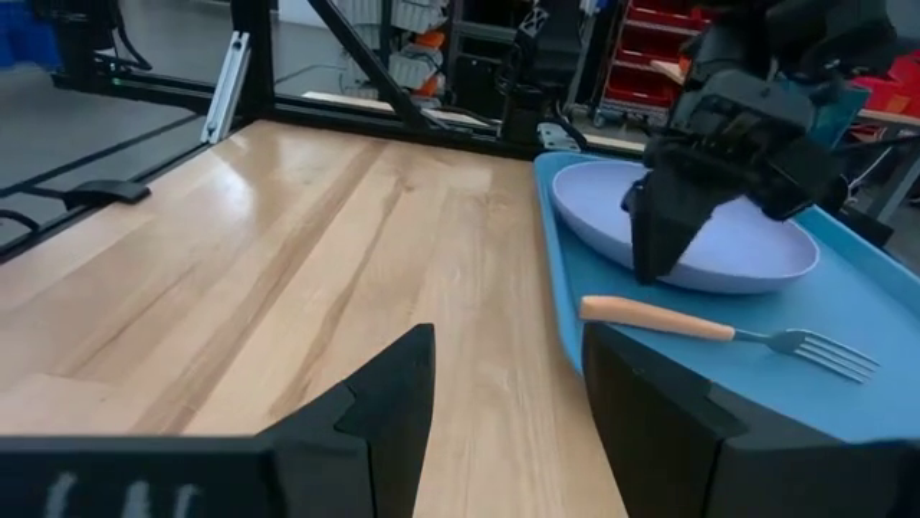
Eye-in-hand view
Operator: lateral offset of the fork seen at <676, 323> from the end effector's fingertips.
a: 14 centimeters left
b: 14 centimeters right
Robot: b: 14 centimeters right
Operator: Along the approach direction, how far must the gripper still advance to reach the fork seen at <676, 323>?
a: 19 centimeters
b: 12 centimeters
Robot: a: 19 centimeters
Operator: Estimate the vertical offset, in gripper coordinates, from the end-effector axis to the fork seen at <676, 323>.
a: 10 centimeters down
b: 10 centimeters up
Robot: a: 10 centimeters down
